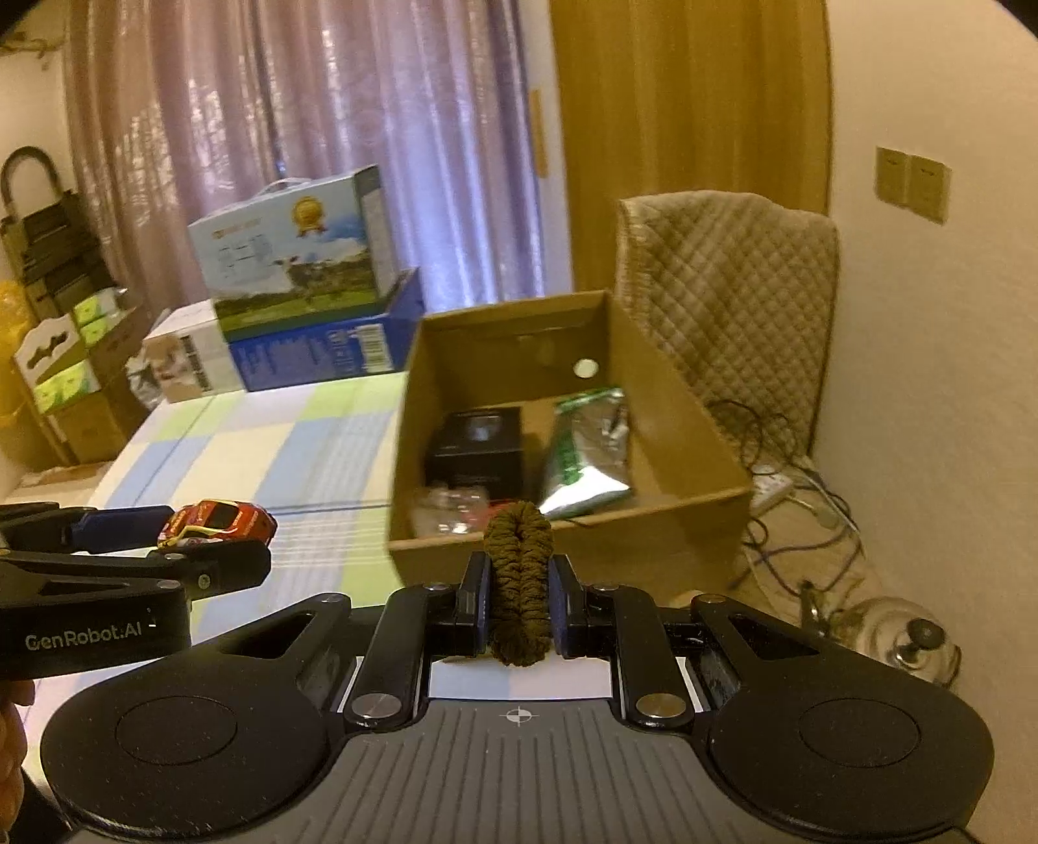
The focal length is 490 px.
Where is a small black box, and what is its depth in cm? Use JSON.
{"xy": [477, 446], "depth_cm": 40.2}
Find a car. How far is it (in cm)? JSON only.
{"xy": [214, 520], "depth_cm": 16.9}
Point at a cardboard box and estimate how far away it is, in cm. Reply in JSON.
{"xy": [308, 253], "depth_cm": 57.2}
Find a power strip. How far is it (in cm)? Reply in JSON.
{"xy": [769, 487], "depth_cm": 82.0}
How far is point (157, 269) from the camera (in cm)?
146.4
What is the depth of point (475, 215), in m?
1.467
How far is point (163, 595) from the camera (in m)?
0.101
